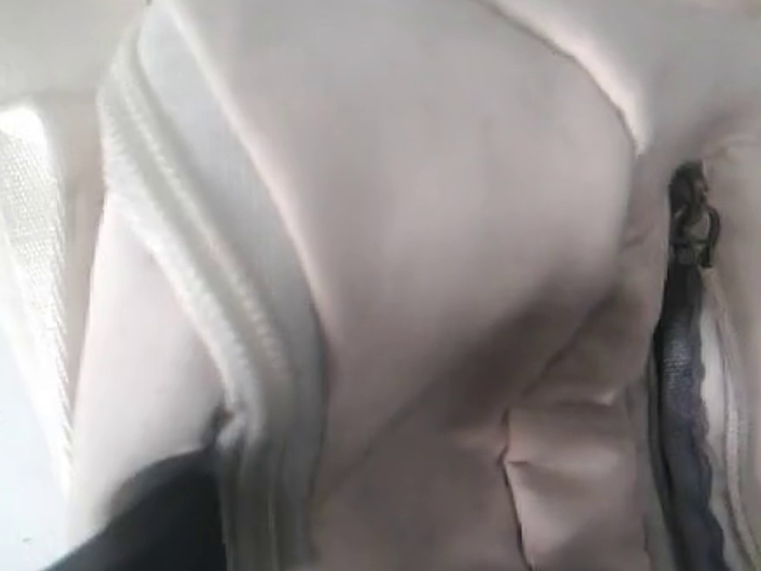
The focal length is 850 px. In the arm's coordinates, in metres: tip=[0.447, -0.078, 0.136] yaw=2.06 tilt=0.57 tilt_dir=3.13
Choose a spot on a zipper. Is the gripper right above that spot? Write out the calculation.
Zipper: at (170, 217)
Going straight down, the gripper lands at: (460, 518)
Offset right in the picture: about -0.046 m
Offset up in the picture: about 0.041 m
Picture right, in the arm's axes = (cos(yaw), sin(yaw)) = (cos(2.06), sin(2.06)) = (-0.470, 0.883)
Picture up, in the arm's axes = (-sin(yaw), cos(yaw)) = (-0.883, -0.470)
Move = offset right * picture right + offset up * picture up = -0.046 * (-0.470, 0.883) + 0.041 * (-0.883, -0.470) = (-0.015, -0.060) m
New position = tip + move = (0.447, -0.078) + (-0.015, -0.060) = (0.432, -0.138) m
Length of the move = sqrt((-0.015)^2 + (-0.060)^2) = 0.062 m
Lined up (within 0.02 m)? 0.062 >= 0.02, so no
